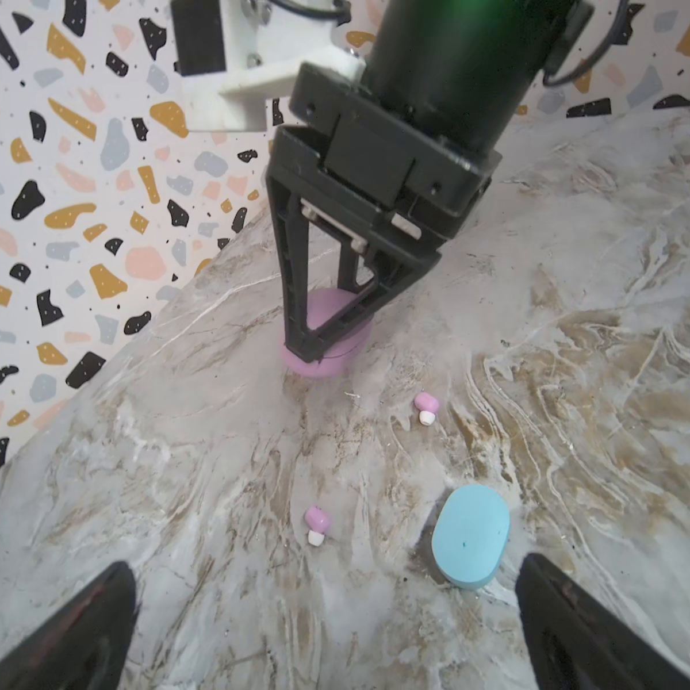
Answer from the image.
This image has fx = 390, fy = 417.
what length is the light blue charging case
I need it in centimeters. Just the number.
5.9
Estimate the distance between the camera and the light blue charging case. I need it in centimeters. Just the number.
24.2
